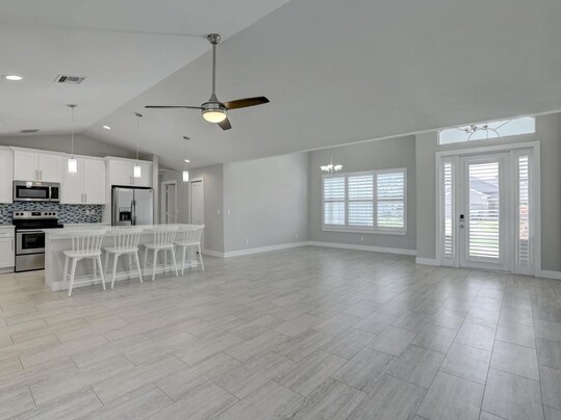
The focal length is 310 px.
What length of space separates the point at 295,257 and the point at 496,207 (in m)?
4.48

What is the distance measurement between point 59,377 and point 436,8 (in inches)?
167

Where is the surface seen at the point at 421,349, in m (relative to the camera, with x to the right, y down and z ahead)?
(1.28, 1.27, 2.80)

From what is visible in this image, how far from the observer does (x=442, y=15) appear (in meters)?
2.64

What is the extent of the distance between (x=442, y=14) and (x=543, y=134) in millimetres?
4267

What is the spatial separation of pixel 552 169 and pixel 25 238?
394 inches

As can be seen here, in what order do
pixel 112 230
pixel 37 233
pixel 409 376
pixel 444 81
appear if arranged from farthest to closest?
pixel 37 233, pixel 112 230, pixel 444 81, pixel 409 376

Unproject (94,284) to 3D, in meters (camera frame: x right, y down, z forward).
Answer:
(-3.14, 1.25, 5.22)

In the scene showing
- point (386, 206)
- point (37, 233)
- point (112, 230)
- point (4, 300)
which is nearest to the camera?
point (4, 300)

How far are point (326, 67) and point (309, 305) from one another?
2995 mm

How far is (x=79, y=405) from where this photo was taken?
2041mm

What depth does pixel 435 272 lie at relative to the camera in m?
5.88

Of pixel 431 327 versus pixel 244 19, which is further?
pixel 431 327

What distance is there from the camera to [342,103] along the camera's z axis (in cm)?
437

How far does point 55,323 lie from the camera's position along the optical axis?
3465 mm

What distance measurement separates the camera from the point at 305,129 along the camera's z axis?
5.35 m

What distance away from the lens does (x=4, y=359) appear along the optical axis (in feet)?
8.80

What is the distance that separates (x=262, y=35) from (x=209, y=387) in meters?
3.32

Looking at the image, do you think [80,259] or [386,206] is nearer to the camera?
[80,259]

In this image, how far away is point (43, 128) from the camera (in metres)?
6.24

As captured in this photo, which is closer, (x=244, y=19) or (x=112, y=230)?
(x=244, y=19)

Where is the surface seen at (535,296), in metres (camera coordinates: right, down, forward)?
(3.62, 1.23, 4.36)

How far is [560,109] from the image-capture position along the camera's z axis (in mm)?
3635
